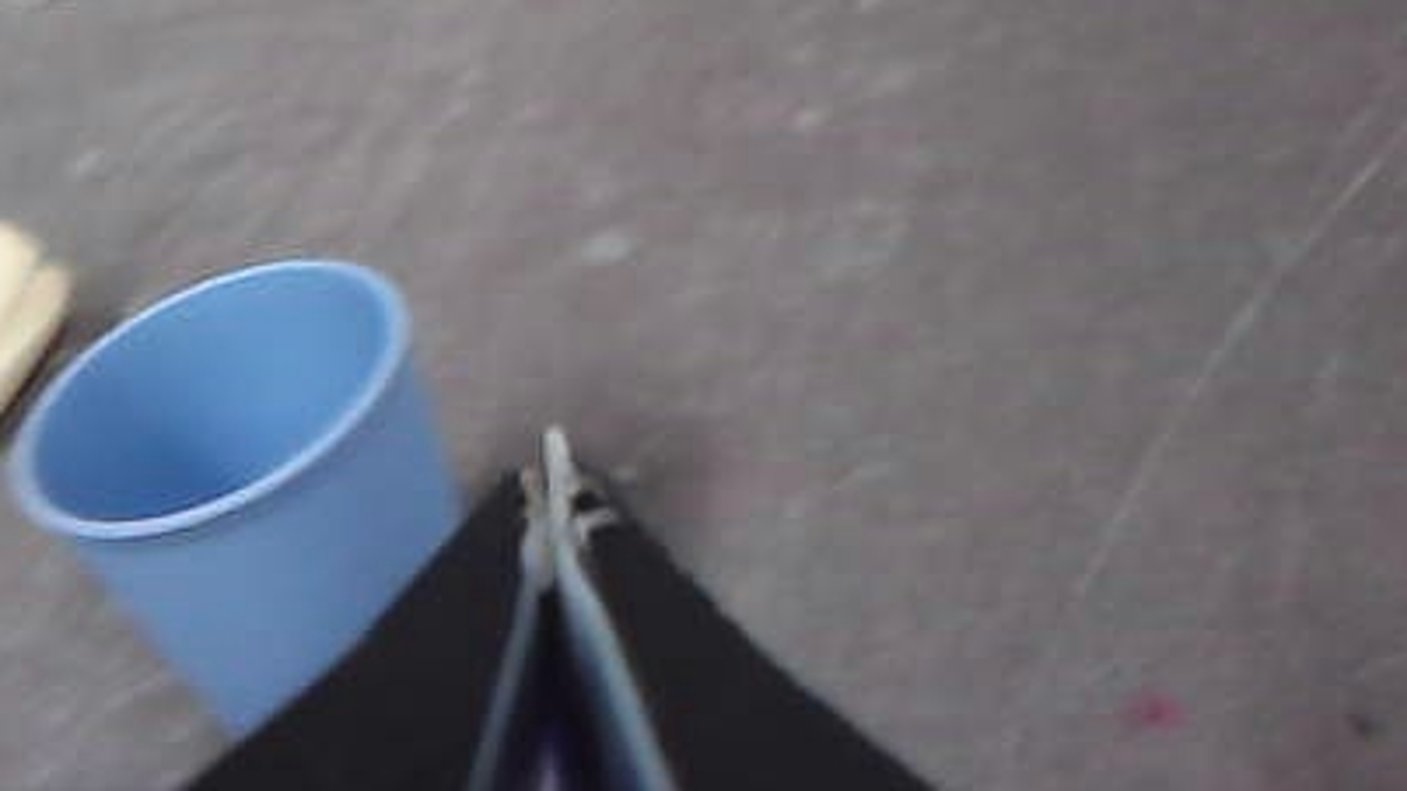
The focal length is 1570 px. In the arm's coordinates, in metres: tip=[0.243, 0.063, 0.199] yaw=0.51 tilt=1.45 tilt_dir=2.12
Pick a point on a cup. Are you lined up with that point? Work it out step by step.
Cup: pixel (232, 456)
Going straight down, the gripper lands: below the image
Offset right in the image ≈ -0.109 m
Offset up in the image ≈ 0.193 m
Image right, in the arm's axes = (cos(yaw), sin(yaw)) = (cos(0.51), sin(0.51)) = (0.873, 0.488)
Image up, in the arm's axes = (-sin(yaw), cos(yaw)) = (-0.488, 0.873)
Move = offset right * image right + offset up * image up = -0.109 * (0.873, 0.488) + 0.193 * (-0.488, 0.873) = (-0.189, 0.115) m
Goal = tip + move = (0.243, 0.063) + (-0.189, 0.115) = (0.054, 0.178) m
Distance to move = sqrt((-0.189)^2 + 0.115^2) = 0.221 m
Lined up (within 0.02 m)? 0.221 >= 0.02, so no
